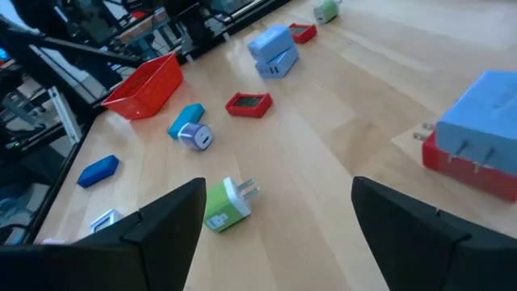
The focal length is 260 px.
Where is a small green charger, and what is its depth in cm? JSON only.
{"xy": [229, 209], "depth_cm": 22.9}
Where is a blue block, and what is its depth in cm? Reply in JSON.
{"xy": [101, 169], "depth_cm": 41.3}
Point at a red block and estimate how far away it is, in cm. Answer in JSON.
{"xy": [490, 180], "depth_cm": 16.3}
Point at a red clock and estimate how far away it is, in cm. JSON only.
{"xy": [248, 105], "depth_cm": 36.3}
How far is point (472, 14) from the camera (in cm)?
30.7
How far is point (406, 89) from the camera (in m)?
0.269
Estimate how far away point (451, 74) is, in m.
0.256
